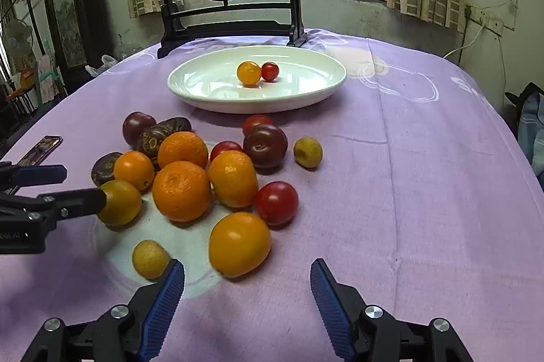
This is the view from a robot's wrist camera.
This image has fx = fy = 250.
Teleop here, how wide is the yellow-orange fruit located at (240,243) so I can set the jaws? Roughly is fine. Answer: 4 cm.
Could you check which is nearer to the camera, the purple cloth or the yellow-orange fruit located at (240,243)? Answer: The yellow-orange fruit.
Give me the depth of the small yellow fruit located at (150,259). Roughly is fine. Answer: 15 cm.
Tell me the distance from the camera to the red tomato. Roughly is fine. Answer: 32 cm.
